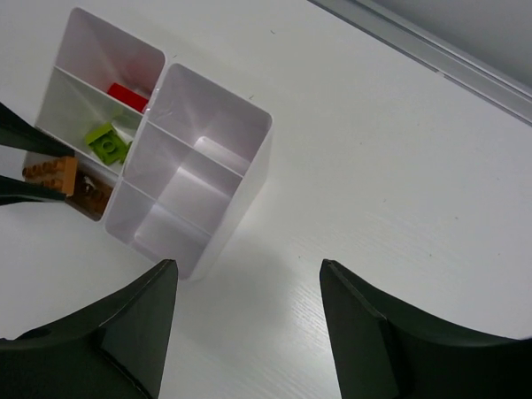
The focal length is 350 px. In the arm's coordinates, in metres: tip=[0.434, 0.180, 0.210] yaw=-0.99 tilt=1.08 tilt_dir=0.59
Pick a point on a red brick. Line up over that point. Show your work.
Red brick: pixel (127, 95)
Going straight down, the gripper lands at: (257, 284)
Gap right in the image ≈ -0.132 m
Gap up in the image ≈ 0.193 m
Image right, in the arm's axes = (cos(yaw), sin(yaw)) = (cos(-0.99), sin(-0.99)) = (0.549, -0.836)
Image up, in the arm's axes = (-sin(yaw), cos(yaw)) = (0.836, 0.549)
Move = gap right · image right + gap up · image up = -0.132 · (0.549, -0.836) + 0.193 · (0.836, 0.549) = (0.089, 0.216) m
Target = tip + move = (0.434, 0.180) + (0.089, 0.216) = (0.523, 0.396) m
Distance to move = √(0.089² + 0.216²) = 0.234 m
Lined up to begin with (within 0.02 m)? 0.234 ≥ 0.02, so no
